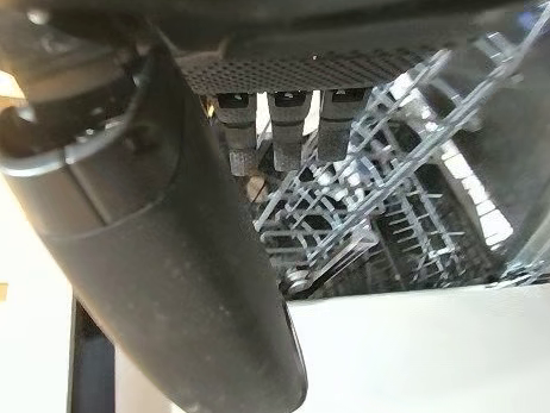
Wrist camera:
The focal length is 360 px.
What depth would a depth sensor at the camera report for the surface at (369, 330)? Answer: roughly 0.385 m
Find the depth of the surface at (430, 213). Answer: roughly 0.599 m
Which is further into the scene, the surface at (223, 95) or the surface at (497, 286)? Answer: the surface at (497, 286)
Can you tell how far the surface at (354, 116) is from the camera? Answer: roughly 0.155 m
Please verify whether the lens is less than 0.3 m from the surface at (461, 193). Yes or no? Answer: no
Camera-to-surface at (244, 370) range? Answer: roughly 0.074 m
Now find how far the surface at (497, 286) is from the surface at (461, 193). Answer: roughly 0.150 m
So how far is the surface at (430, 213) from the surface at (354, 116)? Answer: roughly 0.497 m
